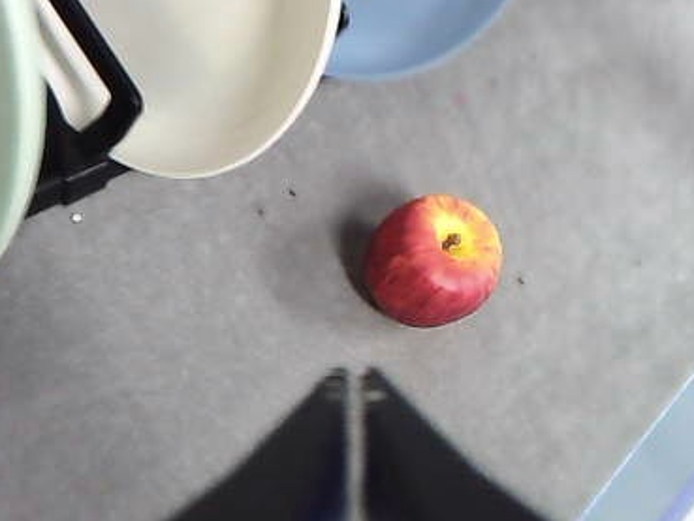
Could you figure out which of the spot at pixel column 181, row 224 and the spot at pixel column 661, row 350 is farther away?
The spot at pixel column 661, row 350 lies farther out.
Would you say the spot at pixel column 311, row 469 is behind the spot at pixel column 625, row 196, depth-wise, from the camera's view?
No
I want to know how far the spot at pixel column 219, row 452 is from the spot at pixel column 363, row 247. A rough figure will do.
My estimate is 15 cm.
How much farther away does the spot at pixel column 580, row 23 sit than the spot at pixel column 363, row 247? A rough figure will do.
16 cm farther.
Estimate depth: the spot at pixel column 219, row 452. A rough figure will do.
It's roughly 41 cm from the lens.
